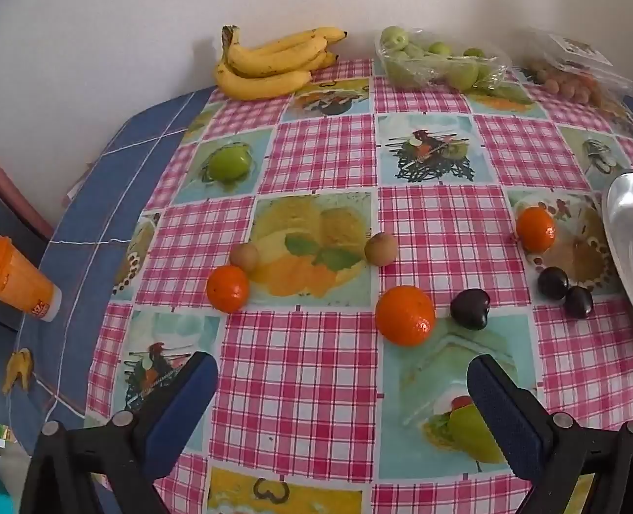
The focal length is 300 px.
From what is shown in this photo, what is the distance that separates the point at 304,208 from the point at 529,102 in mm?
360

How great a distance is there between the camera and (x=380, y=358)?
0.197 m

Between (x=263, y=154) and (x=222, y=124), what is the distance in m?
0.130

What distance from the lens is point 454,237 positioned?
0.764ft

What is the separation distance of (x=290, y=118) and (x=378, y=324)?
29.9cm

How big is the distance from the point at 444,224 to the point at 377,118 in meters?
0.171

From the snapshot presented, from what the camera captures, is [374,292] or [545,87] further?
[545,87]

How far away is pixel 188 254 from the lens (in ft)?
0.946

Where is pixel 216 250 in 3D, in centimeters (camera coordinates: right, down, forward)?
(-9.7, -0.6, 28.2)

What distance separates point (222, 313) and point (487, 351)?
0.210 m

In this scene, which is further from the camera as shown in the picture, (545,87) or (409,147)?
(545,87)

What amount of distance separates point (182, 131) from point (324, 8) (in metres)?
0.313

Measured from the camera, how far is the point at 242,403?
0.200 m

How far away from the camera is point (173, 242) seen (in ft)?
0.992

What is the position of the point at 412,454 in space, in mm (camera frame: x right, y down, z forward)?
(60, 128, 157)

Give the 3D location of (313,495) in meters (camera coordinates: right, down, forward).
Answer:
(-0.005, 0.158, 0.154)

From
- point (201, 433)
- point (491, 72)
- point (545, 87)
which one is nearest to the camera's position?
point (201, 433)

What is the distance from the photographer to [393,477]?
151 mm

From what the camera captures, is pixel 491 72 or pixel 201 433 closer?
pixel 201 433

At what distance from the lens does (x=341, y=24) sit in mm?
398

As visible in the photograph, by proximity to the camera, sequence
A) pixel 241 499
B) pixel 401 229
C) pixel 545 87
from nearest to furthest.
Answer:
pixel 241 499 < pixel 401 229 < pixel 545 87

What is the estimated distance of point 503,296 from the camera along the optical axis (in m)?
0.197

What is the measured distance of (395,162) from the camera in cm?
29.0
